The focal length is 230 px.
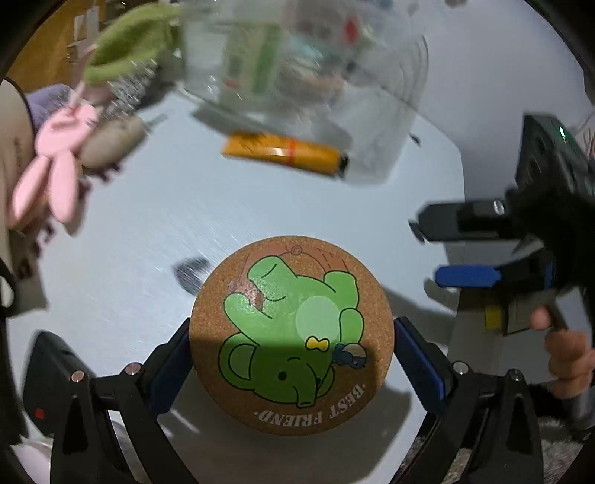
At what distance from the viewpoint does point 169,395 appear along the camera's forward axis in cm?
6.6

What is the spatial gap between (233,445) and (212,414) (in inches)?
0.95

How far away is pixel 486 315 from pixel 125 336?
1882mm

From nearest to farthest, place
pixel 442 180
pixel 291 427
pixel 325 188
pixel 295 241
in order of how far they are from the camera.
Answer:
pixel 291 427 < pixel 295 241 < pixel 325 188 < pixel 442 180

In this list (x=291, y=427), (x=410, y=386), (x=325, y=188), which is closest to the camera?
(x=291, y=427)

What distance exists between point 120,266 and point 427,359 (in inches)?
7.00

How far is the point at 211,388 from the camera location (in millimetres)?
78

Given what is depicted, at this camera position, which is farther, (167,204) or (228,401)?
(167,204)

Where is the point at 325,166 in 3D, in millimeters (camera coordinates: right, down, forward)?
(26, -77, 187)

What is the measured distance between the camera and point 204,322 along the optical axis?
0.088 m

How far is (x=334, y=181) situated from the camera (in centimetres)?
19.9

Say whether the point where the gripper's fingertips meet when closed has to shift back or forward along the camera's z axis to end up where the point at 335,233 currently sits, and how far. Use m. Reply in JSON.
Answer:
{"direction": "forward", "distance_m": 0.045}

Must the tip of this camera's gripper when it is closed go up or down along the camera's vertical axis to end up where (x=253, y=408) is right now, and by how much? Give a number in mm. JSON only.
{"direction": "down", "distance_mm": 28}

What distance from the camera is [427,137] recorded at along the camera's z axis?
324 mm

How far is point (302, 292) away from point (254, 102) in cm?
20.8

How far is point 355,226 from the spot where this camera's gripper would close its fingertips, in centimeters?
9.4

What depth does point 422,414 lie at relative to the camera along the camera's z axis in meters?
0.133

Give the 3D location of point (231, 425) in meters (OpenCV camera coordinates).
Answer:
(-0.038, 0.100, 0.103)

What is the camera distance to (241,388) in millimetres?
79

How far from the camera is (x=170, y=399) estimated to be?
0.066m

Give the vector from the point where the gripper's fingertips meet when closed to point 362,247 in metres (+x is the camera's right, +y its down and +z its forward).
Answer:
(0.054, -0.041, 0.048)

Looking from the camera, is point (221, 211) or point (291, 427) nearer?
point (291, 427)

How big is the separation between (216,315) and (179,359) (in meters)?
0.027

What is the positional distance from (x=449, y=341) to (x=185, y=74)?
0.406 m

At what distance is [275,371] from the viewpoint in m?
0.082

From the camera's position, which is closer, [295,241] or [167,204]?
[295,241]

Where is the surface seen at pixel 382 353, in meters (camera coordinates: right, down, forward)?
(0.039, 0.044, 0.090)
